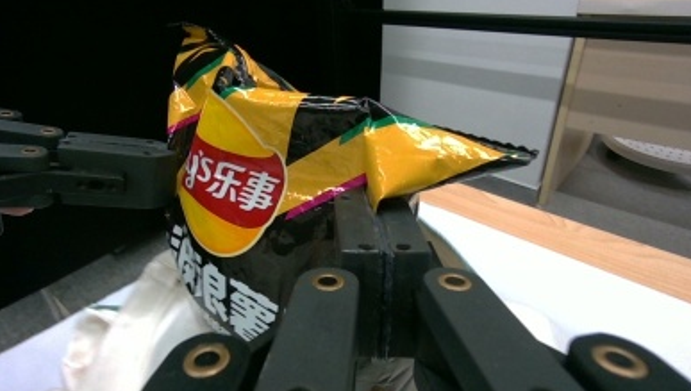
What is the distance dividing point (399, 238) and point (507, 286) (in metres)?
0.316

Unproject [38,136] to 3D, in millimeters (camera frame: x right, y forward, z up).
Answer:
(-115, 141, 22)

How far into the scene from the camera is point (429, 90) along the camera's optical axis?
156.1cm

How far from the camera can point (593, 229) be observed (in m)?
0.446

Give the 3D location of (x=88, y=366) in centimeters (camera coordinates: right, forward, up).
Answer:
(-17.5, 25.7, -11.7)

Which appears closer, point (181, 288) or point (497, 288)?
point (181, 288)

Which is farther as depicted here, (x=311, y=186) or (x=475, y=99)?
(x=475, y=99)

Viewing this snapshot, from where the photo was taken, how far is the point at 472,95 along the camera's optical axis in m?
1.457

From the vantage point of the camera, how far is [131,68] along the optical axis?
109.6 cm

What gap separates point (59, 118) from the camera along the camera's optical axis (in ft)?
3.313

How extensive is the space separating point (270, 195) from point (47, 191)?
0.267 ft

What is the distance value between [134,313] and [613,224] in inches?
60.64

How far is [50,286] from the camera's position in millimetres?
1164

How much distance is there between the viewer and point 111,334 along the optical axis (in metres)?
0.277

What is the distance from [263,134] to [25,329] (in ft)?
4.313

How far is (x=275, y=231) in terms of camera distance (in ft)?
0.479

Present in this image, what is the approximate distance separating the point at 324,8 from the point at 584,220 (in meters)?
1.184

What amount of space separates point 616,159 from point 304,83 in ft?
4.591

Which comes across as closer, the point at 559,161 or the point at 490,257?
the point at 490,257

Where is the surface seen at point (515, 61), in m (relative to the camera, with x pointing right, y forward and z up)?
(0.566, 1.308, 0.448)

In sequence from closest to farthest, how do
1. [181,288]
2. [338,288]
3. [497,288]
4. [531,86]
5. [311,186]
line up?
[338,288] < [311,186] < [181,288] < [497,288] < [531,86]

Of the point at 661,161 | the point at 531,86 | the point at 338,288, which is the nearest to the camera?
the point at 338,288

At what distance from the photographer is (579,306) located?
0.337 m
